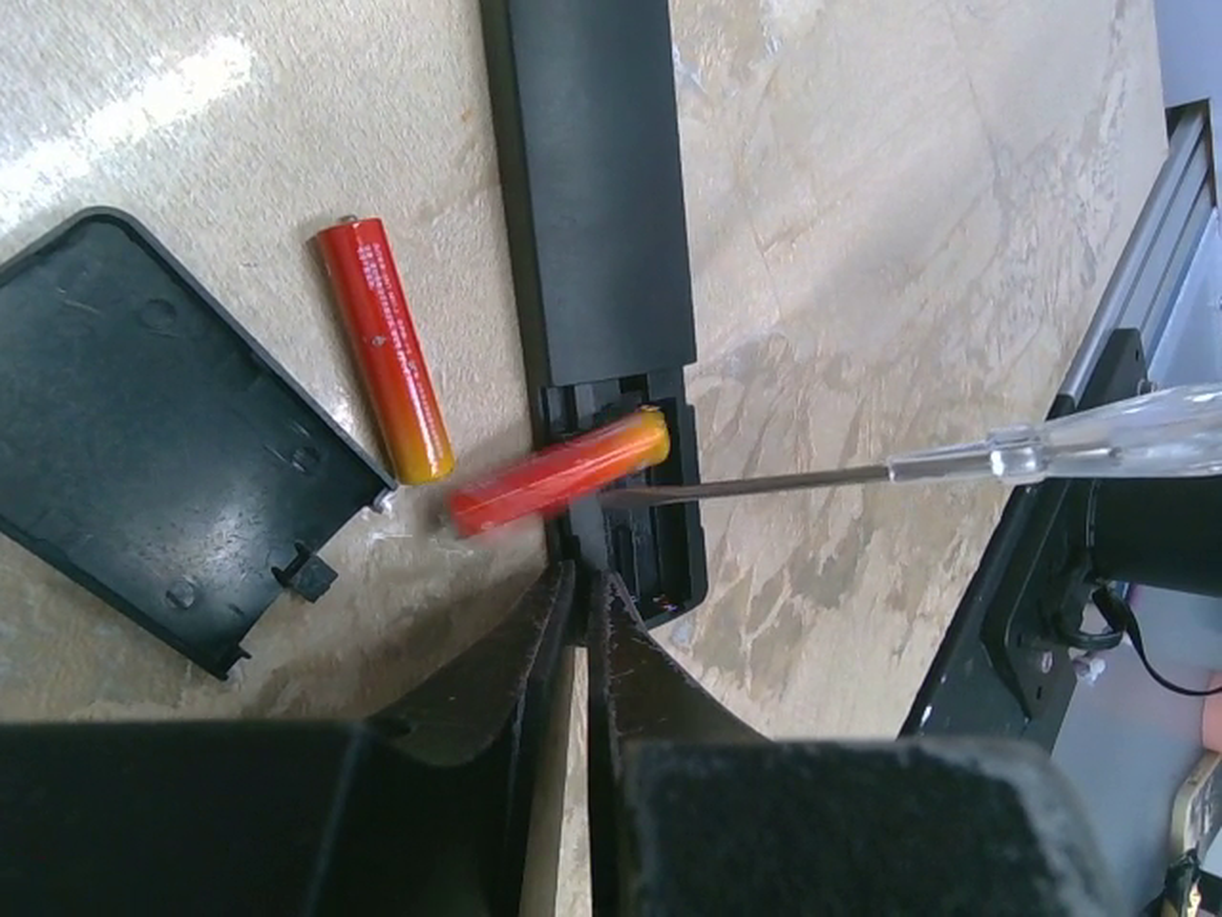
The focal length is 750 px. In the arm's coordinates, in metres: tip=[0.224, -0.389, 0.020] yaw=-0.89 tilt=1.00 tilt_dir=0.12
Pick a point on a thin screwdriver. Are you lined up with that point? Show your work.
Thin screwdriver: pixel (917, 465)
Going straight down, the gripper lands at: (554, 580)
Offset right in the picture ≈ 0.022 m
Offset up in the picture ≈ 0.026 m
Picture right, in the arm's axes = (cos(yaw), sin(yaw)) = (cos(-0.89), sin(-0.89)) = (0.629, -0.777)
Picture up, in the arm's axes = (-sin(yaw), cos(yaw)) = (0.777, 0.629)
Move = offset right × picture right + offset up × picture up = 0.022 × (0.629, -0.777) + 0.026 × (0.777, 0.629) = (0.034, -0.001) m
Goal = tip + move = (0.224, -0.389) + (0.034, -0.001) = (0.258, -0.390) m
Length of the move = √(0.034² + (-0.001)²) = 0.034 m
Lined up (within 0.02 m)? 0.034 ≥ 0.02, so no
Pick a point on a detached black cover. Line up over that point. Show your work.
Detached black cover: pixel (163, 449)
Going straight down, the gripper lands at: (554, 580)
Offset right in the picture ≈ -0.071 m
Offset up in the picture ≈ 0.028 m
Picture right, in the arm's axes = (cos(yaw), sin(yaw)) = (cos(-0.89), sin(-0.89)) = (0.629, -0.777)
Picture up, in the arm's axes = (-sin(yaw), cos(yaw)) = (0.777, 0.629)
Move = offset right × picture right + offset up × picture up = -0.071 × (0.629, -0.777) + 0.028 × (0.777, 0.629) = (-0.023, 0.073) m
Goal = tip + move = (0.224, -0.389) + (-0.023, 0.073) = (0.201, -0.316) m
Length of the move = √((-0.023)² + 0.073²) = 0.077 m
Lined up to begin with (within 0.02 m)? 0.077 ≥ 0.02, so no
